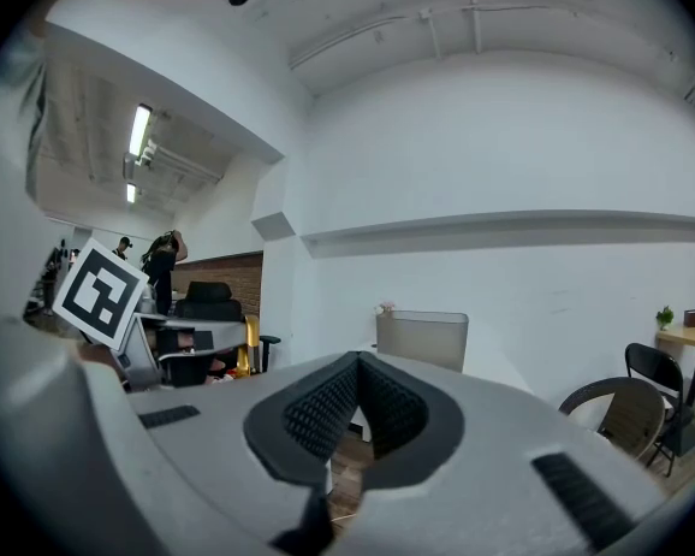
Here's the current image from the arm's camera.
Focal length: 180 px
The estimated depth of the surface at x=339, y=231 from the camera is 1.19 m.
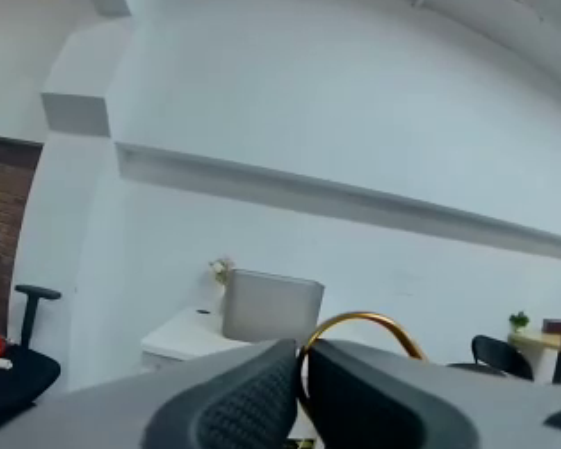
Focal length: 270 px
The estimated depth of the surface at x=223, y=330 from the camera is 0.93 m.
